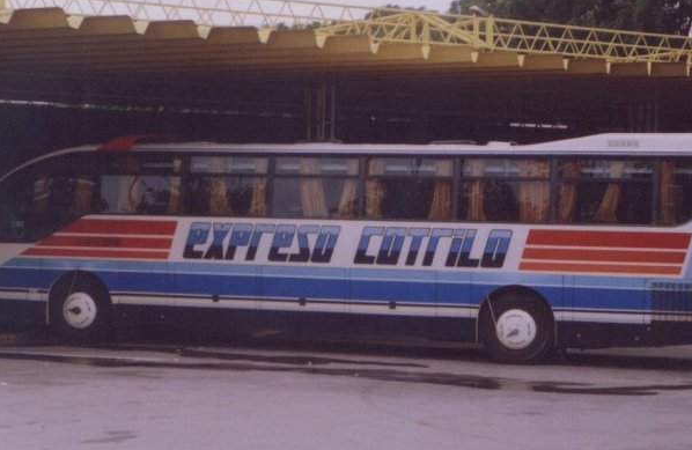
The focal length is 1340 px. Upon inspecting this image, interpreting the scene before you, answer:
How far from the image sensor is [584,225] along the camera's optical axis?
17.0m

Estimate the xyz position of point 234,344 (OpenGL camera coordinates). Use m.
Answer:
(-1.63, -1.74, -19.47)

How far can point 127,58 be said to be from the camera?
21.7m

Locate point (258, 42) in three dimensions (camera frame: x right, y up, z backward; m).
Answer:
(-1.27, 2.65, -19.42)

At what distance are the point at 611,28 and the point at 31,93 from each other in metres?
19.5

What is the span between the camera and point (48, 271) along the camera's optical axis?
1891 centimetres

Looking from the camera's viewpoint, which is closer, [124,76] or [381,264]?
[381,264]

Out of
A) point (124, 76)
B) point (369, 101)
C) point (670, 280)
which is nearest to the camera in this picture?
point (670, 280)

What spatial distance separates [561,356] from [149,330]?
685cm

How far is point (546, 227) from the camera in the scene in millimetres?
17107

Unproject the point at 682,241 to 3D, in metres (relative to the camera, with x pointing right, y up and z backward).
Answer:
(4.15, -0.20, -16.52)

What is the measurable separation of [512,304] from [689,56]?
19.1m

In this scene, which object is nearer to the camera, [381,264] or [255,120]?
[381,264]

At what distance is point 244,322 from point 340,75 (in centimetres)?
696

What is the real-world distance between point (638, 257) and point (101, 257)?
24.2ft

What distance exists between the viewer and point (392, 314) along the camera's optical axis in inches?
694

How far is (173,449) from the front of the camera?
32.6ft

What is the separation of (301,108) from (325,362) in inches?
577

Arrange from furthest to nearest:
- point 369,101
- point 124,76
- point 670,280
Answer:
point 369,101, point 124,76, point 670,280

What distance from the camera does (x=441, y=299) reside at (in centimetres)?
1744

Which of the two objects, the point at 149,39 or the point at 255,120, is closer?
the point at 149,39

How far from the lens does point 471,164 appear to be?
17530mm

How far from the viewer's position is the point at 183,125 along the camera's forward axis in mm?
34309
